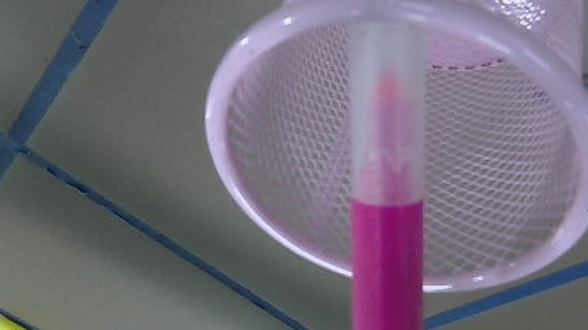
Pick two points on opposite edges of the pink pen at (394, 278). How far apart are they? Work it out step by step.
True size ≈ 1.4 cm
Opposite edges: (354, 278), (422, 278)
Size in pixels = 422 − 354 = 68 px
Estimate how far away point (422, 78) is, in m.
0.124
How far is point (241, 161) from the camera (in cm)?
16.2
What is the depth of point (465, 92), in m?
0.214
